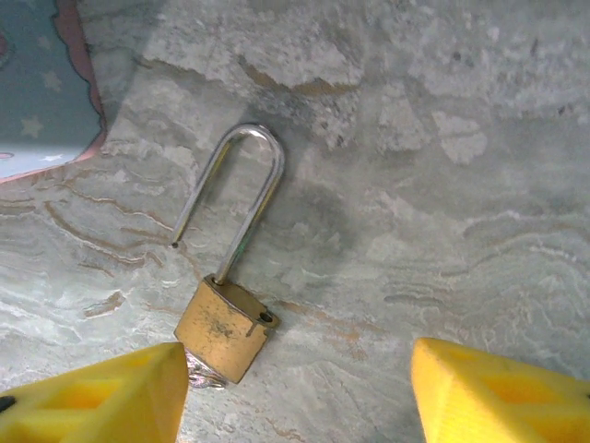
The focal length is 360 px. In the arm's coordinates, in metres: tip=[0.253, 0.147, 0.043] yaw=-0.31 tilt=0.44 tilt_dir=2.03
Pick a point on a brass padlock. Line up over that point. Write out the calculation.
Brass padlock: pixel (224, 328)
Going straight down, the gripper lands at: (327, 315)
Offset right in the image ≈ -0.032 m
Offset up in the image ≈ -0.003 m
Image right, in the arm's axes = (cos(yaw), sin(yaw)) = (cos(-0.31), sin(-0.31)) = (0.952, -0.305)
Image up, in the arm's axes = (-sin(yaw), cos(yaw)) = (0.305, 0.952)
Move = offset right × image right + offset up × image up = -0.032 × (0.952, -0.305) + (-0.003) × (0.305, 0.952) = (-0.031, 0.007) m
Target = tip + move = (0.253, 0.147) + (-0.031, 0.007) = (0.222, 0.154) m
Length of the move = √((-0.031)² + 0.007²) = 0.032 m
Lined up before moving (within 0.02 m)? 0.032 ≥ 0.02, so no
